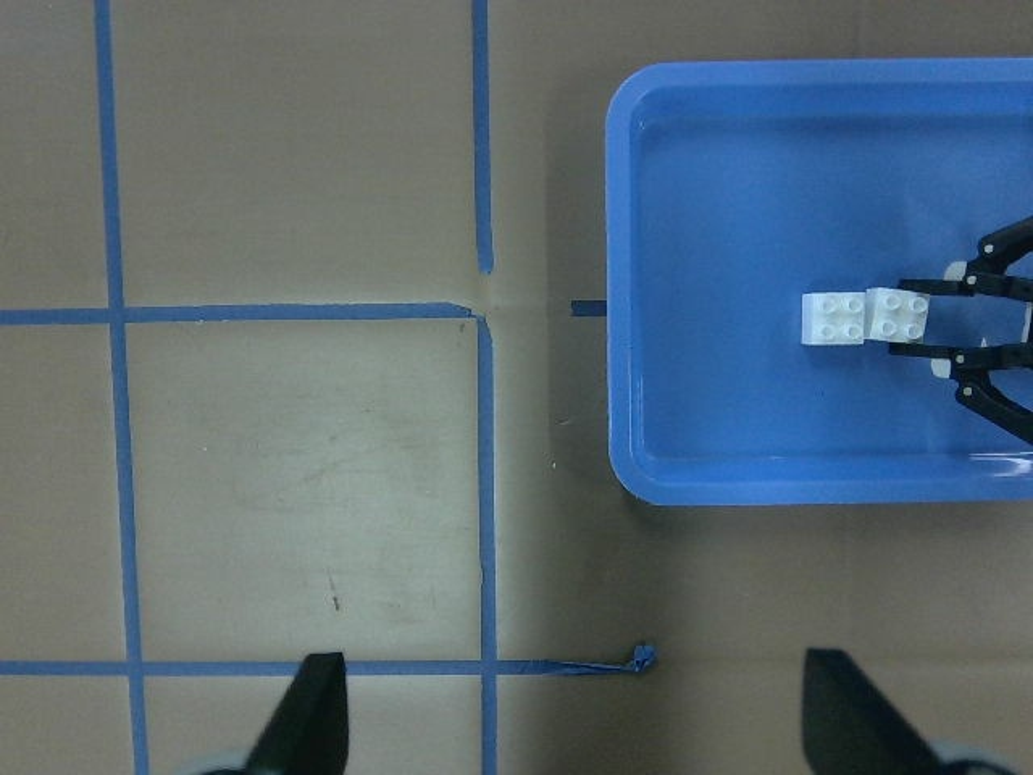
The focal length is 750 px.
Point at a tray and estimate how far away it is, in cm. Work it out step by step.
Location: (727, 241)
Edges: (802, 62), (802, 504)
Size in the image = 504 − 62 = 442 px
True size ≈ 26.5 cm
Depth = focal length × true size / size in the image = 750 × 26.5 / 442 = 45.0 cm
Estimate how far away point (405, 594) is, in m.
0.503
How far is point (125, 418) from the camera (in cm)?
49.6
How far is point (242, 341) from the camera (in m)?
0.491
